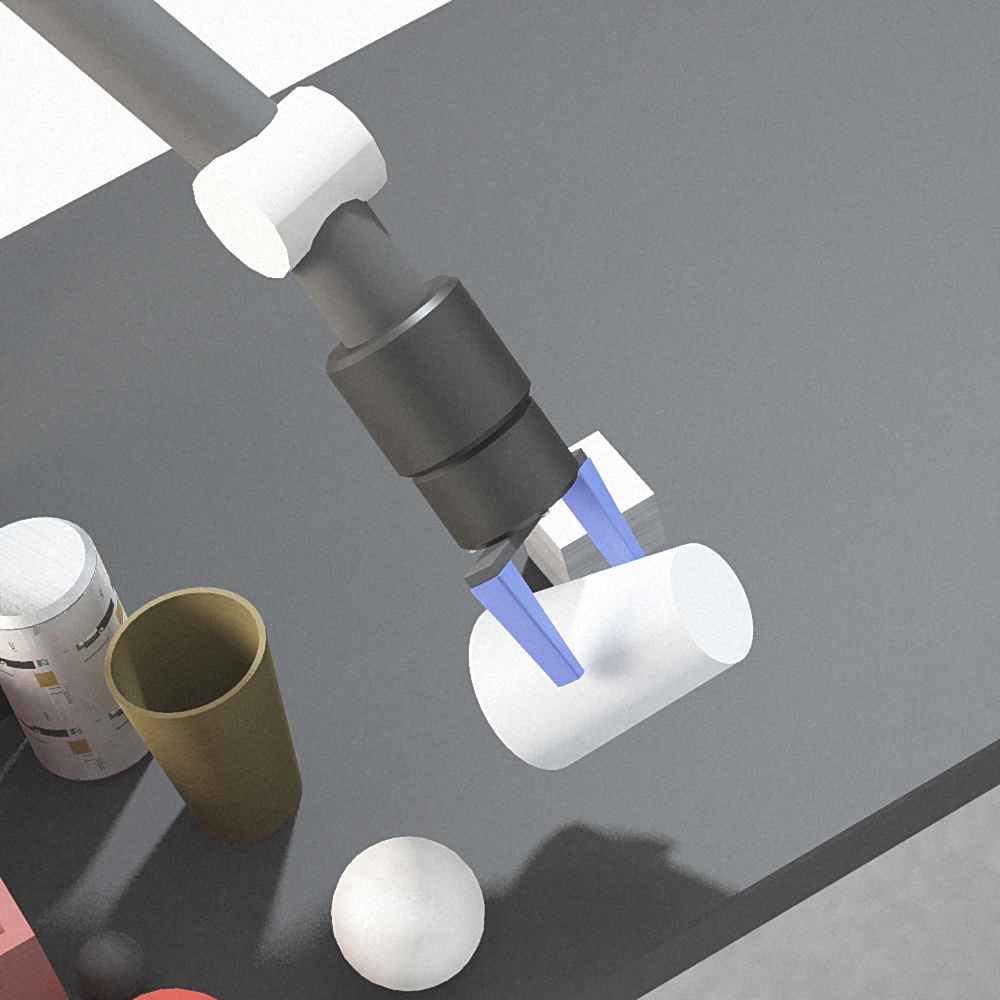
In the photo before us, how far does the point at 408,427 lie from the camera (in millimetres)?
1512

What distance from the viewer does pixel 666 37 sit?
199.5cm

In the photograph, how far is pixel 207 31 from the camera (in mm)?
3224

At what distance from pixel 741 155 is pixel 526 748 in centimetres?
46.7

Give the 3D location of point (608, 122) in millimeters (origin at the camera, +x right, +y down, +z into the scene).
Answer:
(58, -201, 1959)

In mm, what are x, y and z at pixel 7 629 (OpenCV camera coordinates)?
(-221, 58, 1645)

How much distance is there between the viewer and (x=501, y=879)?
1.642m

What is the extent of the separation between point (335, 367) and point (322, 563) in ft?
0.947

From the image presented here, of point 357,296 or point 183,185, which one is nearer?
point 357,296

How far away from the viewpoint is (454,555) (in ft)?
5.831

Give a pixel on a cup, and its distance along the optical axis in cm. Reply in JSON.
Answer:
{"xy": [224, 737], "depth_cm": 162.1}

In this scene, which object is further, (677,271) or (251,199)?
(677,271)

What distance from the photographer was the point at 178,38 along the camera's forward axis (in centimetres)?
151.2

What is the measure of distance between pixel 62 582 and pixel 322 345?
0.947ft

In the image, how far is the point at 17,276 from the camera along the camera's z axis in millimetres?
1979

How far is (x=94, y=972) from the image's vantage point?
162.3 cm

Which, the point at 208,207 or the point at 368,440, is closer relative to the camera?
the point at 208,207

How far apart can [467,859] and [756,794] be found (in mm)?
133
